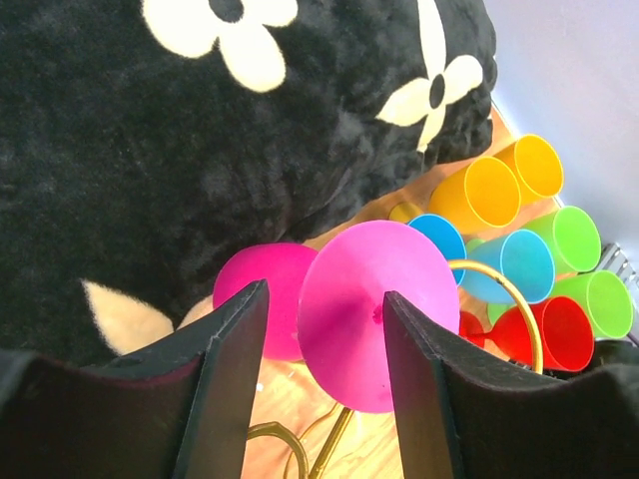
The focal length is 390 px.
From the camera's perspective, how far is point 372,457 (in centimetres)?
48.8

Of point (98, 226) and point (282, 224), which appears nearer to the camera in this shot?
point (98, 226)

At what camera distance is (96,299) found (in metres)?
0.26

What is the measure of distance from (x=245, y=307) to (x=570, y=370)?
1.458ft

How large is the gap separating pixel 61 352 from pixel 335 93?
10.58 inches

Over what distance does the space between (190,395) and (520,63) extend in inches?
33.15

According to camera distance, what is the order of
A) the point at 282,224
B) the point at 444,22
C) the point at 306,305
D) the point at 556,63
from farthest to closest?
1. the point at 556,63
2. the point at 444,22
3. the point at 282,224
4. the point at 306,305

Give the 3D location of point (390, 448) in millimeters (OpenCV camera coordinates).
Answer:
(84, 265, 500)

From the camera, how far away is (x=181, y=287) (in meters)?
0.29

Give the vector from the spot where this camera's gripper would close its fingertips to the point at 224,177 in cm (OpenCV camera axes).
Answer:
(-7.0, -6.5, 12.3)

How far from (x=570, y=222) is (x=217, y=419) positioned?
543 millimetres

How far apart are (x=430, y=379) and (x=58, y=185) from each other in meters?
0.24

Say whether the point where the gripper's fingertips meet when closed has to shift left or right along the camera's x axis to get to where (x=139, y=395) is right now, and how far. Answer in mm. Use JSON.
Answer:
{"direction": "left", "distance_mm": 23}

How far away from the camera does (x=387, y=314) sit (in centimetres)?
12.7

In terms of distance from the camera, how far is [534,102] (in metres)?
0.74

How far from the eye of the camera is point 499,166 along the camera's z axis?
45.3 centimetres

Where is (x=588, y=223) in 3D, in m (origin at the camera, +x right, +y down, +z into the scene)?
(0.337, -0.026, 0.494)

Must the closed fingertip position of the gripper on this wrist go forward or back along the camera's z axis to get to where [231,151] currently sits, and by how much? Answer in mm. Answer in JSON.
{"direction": "forward", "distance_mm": 119}

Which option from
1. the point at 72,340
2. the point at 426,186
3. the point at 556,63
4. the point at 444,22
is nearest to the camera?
the point at 72,340

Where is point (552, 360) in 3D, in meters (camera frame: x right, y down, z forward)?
(0.248, 0.129, 0.422)

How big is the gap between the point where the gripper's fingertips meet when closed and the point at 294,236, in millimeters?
220

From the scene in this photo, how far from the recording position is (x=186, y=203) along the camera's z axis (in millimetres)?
265

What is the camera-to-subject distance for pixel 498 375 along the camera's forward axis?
0.07m

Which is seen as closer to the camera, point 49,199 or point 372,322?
point 372,322

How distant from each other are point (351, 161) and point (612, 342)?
45.0 centimetres

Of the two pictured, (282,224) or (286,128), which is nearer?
(286,128)

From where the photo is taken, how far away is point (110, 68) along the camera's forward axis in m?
0.23
